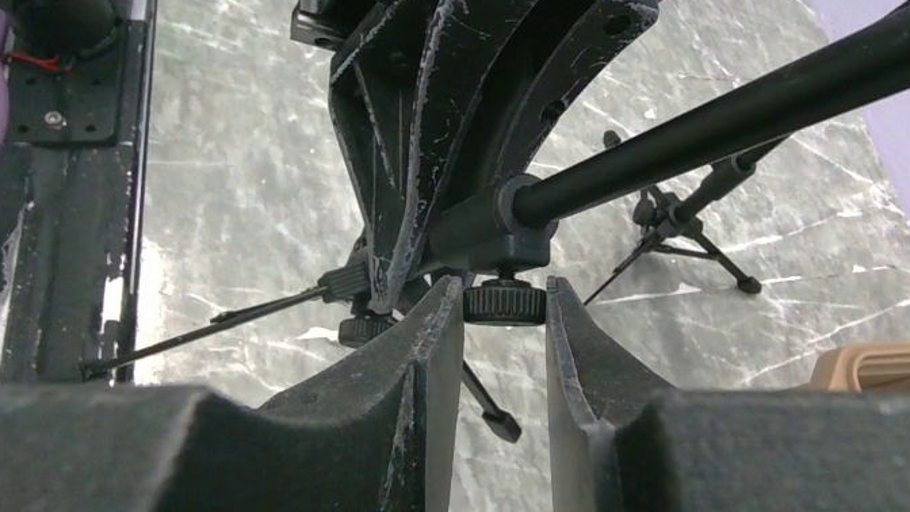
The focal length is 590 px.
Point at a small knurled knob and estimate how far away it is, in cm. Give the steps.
Location: (505, 301)
Edges: (505, 279), (505, 325)
Apparent size = 325 - 279 = 46 px
Real size ~ 1.1 cm
Depth = focal length * real size / apparent size = 590 * 1.1 / 46 = 14.1 cm
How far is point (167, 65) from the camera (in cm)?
46.9
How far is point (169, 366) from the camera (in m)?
0.39
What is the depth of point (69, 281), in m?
0.39
